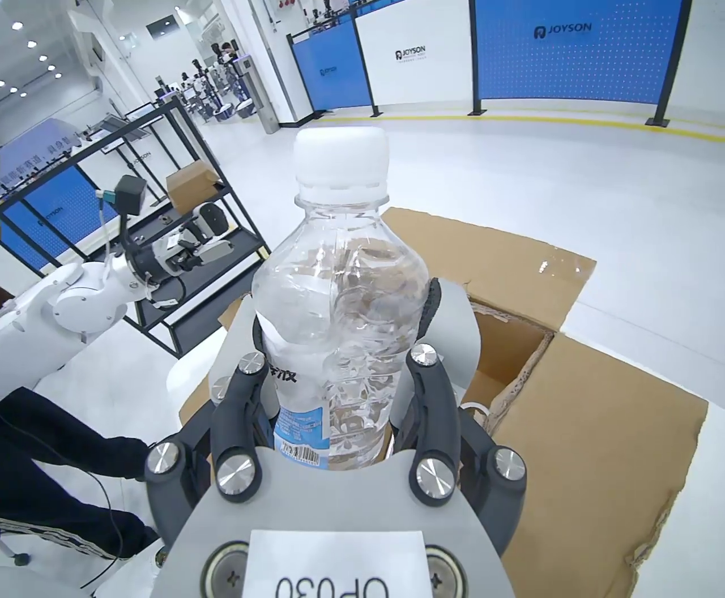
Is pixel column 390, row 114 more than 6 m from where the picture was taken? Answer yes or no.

no

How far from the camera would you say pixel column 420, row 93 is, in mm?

2938

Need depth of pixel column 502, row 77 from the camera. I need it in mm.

2240

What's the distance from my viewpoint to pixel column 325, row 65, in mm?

3588

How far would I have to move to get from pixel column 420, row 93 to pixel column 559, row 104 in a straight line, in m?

1.452

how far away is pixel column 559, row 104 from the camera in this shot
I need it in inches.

81.7

